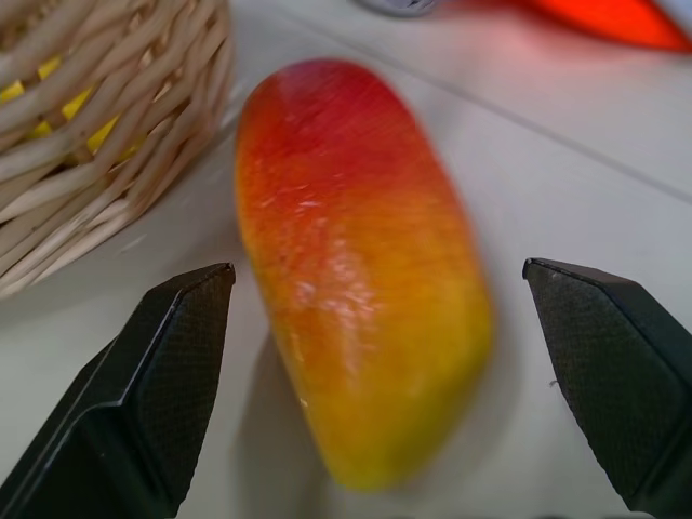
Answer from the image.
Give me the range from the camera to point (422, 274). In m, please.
Estimated at 0.083 meters.

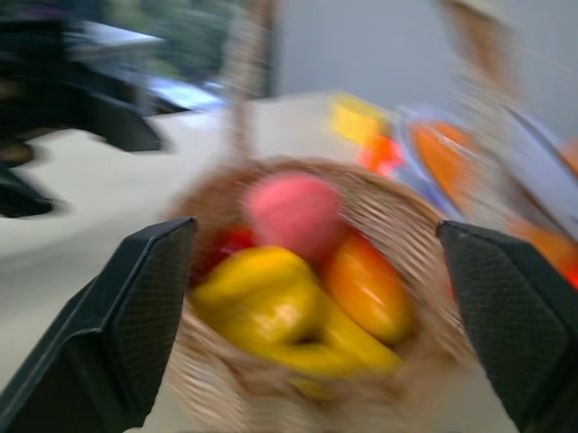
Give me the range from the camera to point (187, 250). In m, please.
Estimated at 0.093 meters.

